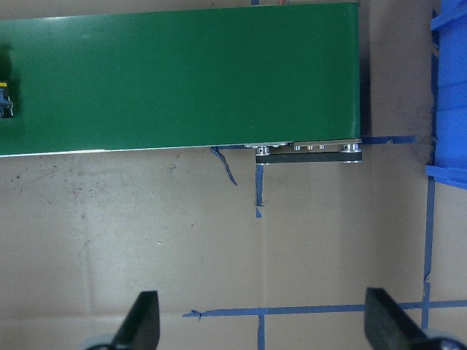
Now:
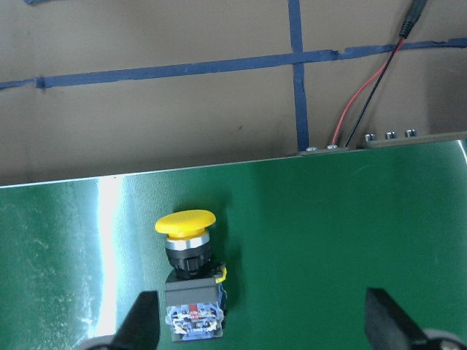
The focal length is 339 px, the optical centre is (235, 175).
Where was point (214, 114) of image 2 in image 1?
out of view
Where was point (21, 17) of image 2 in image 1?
out of view
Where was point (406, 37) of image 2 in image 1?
out of view
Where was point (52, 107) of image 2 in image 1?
out of view
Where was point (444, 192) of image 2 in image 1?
[334, 37]
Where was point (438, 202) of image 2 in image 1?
[330, 43]
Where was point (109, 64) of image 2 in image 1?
out of view
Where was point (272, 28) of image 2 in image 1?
out of view
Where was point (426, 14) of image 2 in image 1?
out of view
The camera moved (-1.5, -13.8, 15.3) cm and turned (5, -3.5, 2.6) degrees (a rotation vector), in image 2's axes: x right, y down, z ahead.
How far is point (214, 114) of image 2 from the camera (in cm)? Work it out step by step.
Same point in image 1: out of view, so can't triangulate
Depth by eye ≈ 30.7 cm
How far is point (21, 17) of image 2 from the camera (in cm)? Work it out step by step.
Same point in image 1: out of view, so can't triangulate
Depth by eye ≈ 31.5 cm
